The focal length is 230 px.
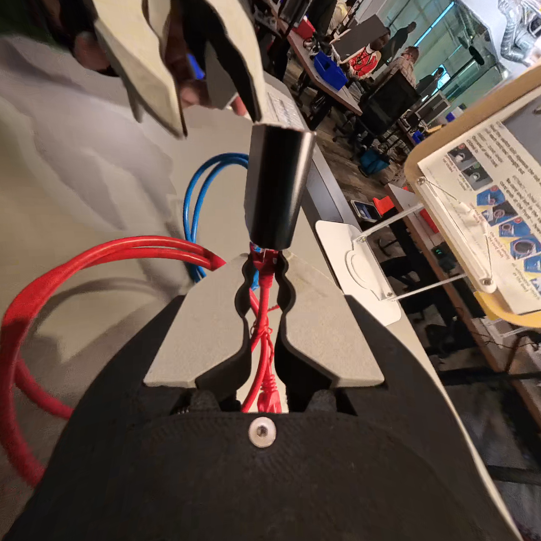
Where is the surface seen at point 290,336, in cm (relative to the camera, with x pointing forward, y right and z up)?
(7.7, 0.6, -2.2)

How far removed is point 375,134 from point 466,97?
3535mm

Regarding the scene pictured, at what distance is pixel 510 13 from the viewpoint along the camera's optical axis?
4436mm

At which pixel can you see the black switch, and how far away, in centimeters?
(275, 188), 9.8 centimeters

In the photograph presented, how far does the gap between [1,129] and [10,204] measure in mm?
85

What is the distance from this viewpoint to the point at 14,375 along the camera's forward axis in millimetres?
105

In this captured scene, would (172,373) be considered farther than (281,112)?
No

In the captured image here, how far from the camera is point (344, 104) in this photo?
2.166m

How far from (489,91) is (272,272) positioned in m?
7.540

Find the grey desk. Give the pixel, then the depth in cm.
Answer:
[80,161], 24.2 cm

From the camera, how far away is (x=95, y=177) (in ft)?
0.800

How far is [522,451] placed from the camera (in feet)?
8.430

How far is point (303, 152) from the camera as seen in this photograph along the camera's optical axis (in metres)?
0.093

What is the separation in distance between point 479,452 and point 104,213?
315.9 cm

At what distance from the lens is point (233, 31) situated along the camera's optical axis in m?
0.138

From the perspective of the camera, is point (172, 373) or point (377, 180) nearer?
point (172, 373)

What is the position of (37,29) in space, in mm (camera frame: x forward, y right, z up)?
(171, -173, 179)

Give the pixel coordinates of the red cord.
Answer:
(265, 265)

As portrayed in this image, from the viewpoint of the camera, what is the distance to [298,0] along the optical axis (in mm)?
1484
